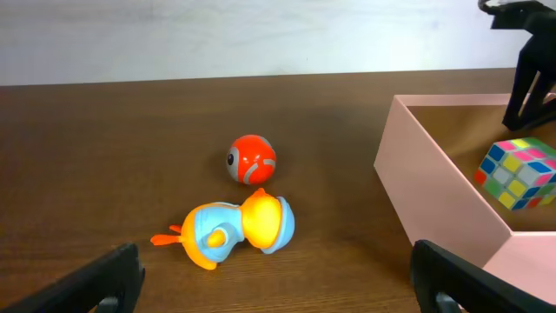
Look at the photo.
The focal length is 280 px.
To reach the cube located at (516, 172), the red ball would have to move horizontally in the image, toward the right.
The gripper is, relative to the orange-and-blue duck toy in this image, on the right.
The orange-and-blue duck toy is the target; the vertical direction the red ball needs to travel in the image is down.
